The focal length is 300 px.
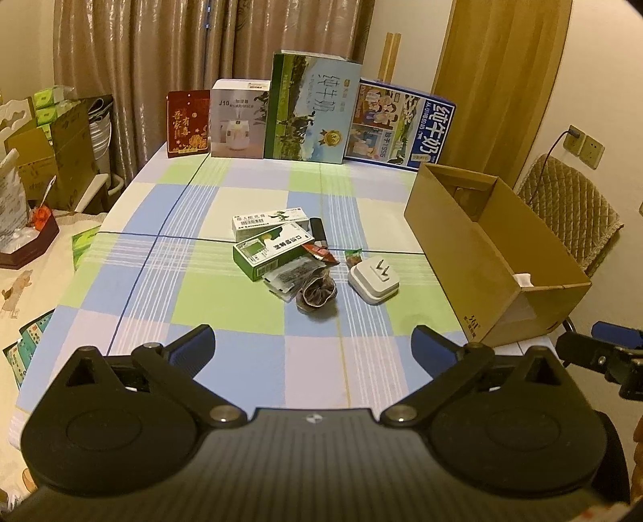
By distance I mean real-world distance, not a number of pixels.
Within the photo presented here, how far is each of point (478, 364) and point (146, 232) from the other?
1.715 feet

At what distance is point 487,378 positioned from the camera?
7.9 cm

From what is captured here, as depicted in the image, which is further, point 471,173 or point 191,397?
point 471,173

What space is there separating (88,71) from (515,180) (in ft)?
7.35

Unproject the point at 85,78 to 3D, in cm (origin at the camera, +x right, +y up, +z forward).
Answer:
(-133.4, 103.6, 114.0)

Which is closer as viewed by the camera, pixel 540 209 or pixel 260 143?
pixel 260 143

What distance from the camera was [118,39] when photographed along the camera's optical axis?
1000mm

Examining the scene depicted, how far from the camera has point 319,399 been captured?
0.30 m

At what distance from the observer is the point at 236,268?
44.0 cm

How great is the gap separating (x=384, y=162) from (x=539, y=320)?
58.5 centimetres

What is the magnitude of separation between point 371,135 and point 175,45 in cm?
121.6

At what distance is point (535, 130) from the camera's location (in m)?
0.83

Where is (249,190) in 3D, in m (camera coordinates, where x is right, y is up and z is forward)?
(-0.132, 0.133, 0.604)

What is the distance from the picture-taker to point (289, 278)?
0.41 metres

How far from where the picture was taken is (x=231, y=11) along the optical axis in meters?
1.07

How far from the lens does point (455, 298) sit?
43.0 cm

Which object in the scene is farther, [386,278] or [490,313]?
[386,278]
